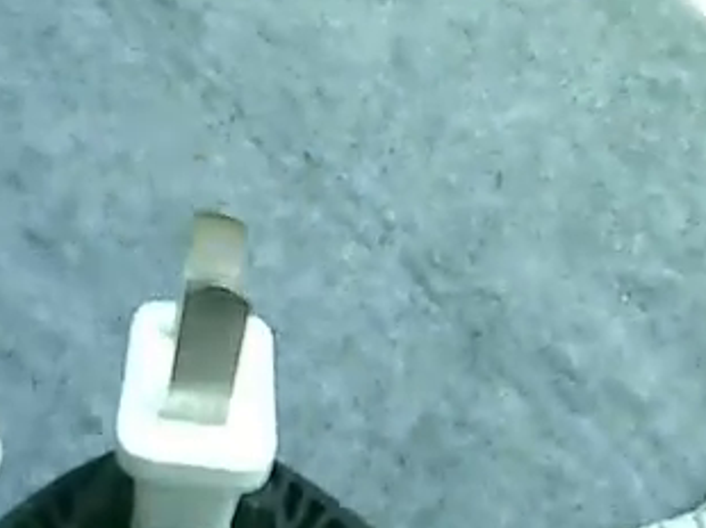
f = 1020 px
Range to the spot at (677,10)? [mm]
around 248 mm
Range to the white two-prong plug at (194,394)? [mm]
around 102 mm
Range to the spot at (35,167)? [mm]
around 212 mm
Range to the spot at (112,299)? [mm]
around 207 mm
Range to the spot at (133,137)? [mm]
around 217 mm
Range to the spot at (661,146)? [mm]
around 238 mm
